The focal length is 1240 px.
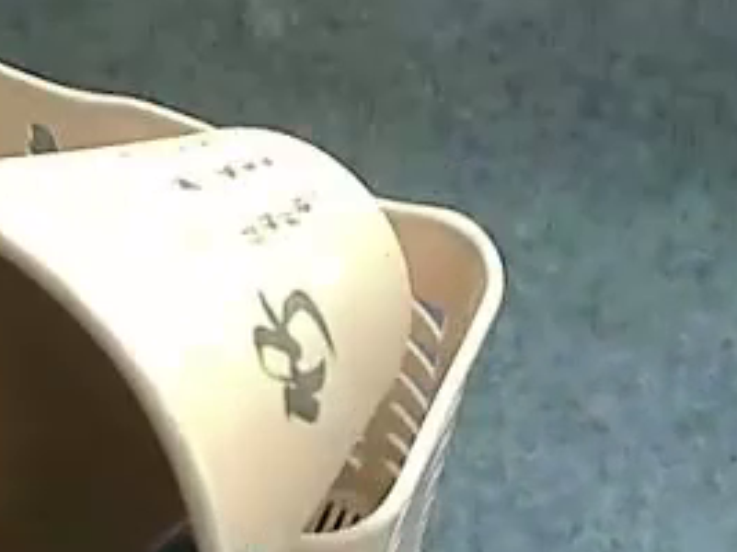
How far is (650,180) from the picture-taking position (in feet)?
1.481

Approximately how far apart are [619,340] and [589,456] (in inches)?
1.78

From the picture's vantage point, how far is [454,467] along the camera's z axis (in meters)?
0.380

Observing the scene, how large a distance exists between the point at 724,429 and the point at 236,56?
22.5 cm

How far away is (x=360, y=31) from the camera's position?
490mm

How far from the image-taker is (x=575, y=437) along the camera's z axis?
38.8 cm

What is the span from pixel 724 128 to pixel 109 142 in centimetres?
27.6

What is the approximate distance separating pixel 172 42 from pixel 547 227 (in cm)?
16.3

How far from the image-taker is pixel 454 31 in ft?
1.614

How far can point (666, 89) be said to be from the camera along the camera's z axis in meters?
0.478

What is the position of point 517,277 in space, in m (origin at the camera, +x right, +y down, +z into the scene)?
(0.050, 0.001, 0.424)

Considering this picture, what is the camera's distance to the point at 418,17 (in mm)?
496

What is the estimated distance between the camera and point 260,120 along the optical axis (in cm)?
46.2

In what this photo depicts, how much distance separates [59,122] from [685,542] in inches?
8.68

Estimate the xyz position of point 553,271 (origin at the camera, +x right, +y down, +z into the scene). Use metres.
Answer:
(0.062, -0.001, 0.426)

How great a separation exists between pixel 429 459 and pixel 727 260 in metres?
0.250

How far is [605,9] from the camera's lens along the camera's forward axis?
50.3cm

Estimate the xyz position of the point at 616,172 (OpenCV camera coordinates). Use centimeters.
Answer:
(8.8, -3.7, 45.3)

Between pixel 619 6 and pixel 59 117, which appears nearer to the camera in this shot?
pixel 59 117
